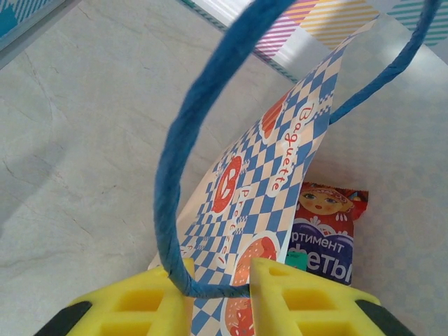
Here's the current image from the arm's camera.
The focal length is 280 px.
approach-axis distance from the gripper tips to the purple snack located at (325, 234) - 0.15m
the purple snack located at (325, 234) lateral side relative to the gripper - right
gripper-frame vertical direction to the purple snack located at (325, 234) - down
